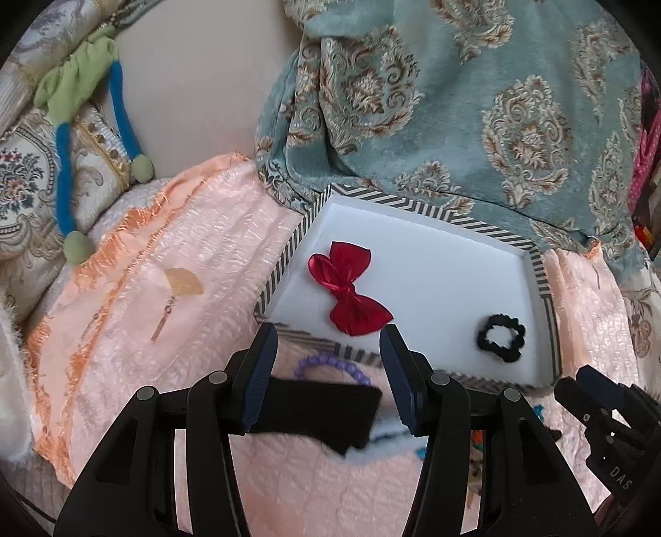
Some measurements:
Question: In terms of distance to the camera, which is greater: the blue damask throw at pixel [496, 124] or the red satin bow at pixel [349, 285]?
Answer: The blue damask throw

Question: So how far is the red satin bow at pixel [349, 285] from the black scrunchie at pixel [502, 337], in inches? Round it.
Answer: Approx. 7 inches

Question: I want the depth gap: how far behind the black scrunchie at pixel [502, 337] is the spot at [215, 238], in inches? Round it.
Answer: Approx. 4 inches

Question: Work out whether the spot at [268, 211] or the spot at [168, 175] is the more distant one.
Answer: The spot at [168, 175]

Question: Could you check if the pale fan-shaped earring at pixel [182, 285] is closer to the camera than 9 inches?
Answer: No

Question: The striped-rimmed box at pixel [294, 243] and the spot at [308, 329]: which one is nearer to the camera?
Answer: The spot at [308, 329]

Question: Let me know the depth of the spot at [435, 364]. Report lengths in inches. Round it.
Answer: Approx. 9 inches

